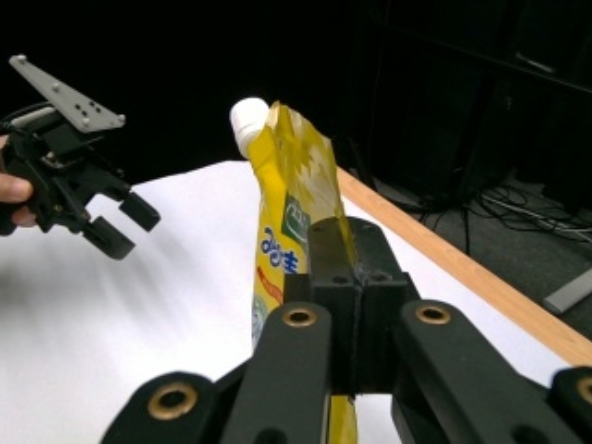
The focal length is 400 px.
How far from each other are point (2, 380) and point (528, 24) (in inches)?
65.60

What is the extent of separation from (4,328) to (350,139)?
143.1 cm

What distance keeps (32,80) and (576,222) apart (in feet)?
7.010

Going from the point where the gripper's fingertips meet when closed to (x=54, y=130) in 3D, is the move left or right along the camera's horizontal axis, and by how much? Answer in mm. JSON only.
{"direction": "left", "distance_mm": 211}

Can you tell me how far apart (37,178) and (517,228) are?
6.113 feet

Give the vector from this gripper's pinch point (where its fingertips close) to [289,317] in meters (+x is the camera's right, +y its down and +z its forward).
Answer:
(-0.013, 0.010, -0.042)

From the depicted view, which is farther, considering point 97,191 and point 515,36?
point 515,36

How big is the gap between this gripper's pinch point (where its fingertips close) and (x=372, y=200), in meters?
0.544

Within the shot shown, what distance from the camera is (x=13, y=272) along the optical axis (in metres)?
0.453

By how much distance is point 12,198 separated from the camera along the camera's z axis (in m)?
0.329

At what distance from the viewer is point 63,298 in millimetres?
429

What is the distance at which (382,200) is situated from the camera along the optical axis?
64.8 cm

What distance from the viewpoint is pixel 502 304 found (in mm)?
477

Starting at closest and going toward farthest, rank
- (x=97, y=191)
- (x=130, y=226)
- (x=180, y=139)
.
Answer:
(x=97, y=191) → (x=130, y=226) → (x=180, y=139)

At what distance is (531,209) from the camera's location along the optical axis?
1883mm

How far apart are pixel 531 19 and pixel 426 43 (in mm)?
465

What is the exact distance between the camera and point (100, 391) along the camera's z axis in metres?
0.353

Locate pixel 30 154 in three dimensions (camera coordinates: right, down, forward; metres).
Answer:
(-0.222, -0.057, 0.341)

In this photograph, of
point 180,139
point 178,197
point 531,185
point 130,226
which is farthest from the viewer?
point 531,185

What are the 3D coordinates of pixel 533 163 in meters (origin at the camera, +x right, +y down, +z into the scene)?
(1.231, -0.301, 2.038)

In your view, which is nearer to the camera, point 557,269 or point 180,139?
point 180,139

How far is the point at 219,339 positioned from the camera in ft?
1.326

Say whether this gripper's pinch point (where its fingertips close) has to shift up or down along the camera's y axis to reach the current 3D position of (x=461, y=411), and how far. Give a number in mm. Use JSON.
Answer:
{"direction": "down", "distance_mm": 17}

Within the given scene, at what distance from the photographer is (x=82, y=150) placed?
1.207 ft

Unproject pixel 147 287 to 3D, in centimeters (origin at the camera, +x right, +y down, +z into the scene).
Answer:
(-16.5, 7.3, 45.1)

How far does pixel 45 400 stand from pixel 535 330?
0.495 metres

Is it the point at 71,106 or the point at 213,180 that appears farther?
the point at 213,180
